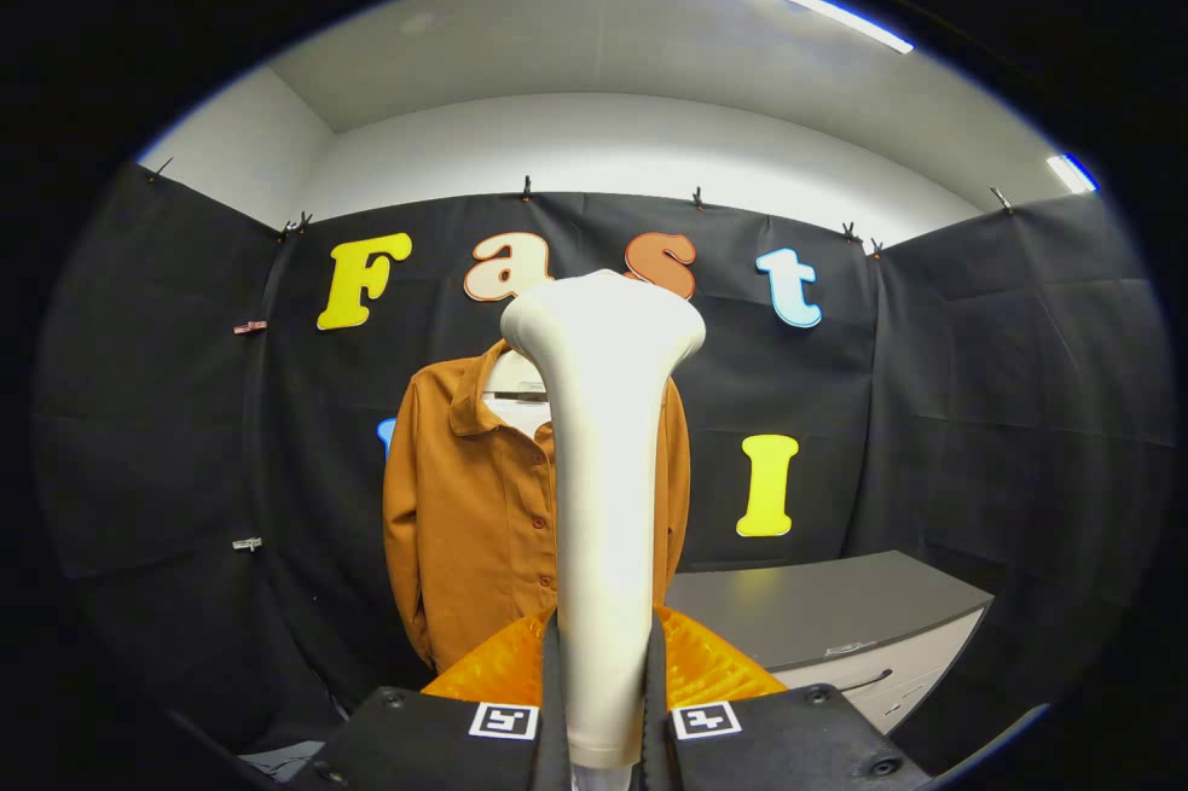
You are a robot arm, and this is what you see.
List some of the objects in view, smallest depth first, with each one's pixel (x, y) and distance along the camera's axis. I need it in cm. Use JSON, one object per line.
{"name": "gray drawer cabinet", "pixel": [884, 629], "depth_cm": 36.2}
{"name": "brown shirt", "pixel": [469, 510], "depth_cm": 50.4}
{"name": "yellow letter", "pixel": [360, 265], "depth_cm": 86.9}
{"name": "yellow letter", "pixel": [526, 265], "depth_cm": 90.2}
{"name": "orange letter", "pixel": [661, 260], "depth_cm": 93.4}
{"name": "blue letter", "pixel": [787, 275], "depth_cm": 95.0}
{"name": "yellow letter", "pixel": [770, 455], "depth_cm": 96.5}

